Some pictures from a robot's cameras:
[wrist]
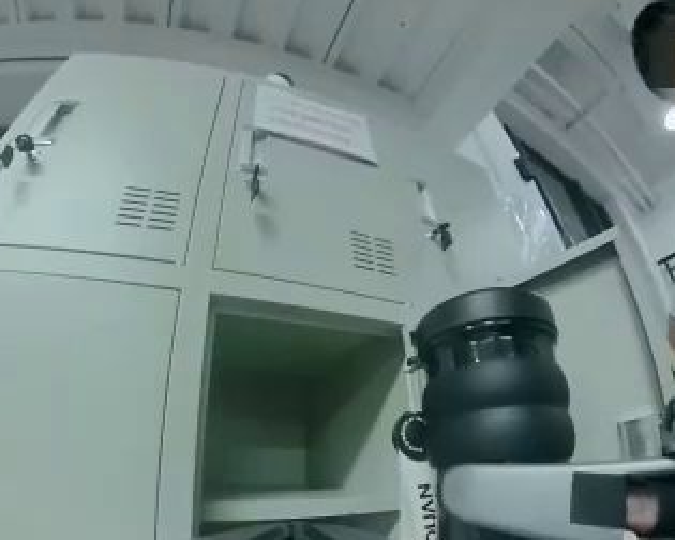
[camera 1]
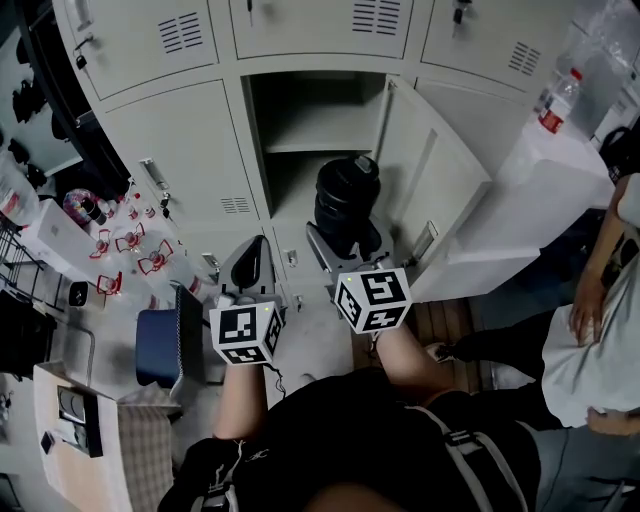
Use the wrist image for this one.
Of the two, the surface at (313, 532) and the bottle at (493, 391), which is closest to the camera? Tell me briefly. Closer: the surface at (313, 532)
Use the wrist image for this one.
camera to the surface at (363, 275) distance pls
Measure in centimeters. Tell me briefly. Close to 44.4 cm.
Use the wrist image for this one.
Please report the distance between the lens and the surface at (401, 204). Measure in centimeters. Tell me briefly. About 57.6 cm from the camera.
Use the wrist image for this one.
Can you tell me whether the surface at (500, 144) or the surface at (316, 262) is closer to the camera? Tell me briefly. The surface at (316, 262) is closest.
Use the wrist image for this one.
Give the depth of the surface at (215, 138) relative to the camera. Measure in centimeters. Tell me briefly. The depth is 47.3 cm.
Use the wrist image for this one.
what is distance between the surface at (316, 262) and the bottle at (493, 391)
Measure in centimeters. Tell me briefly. Close to 29.5 cm.
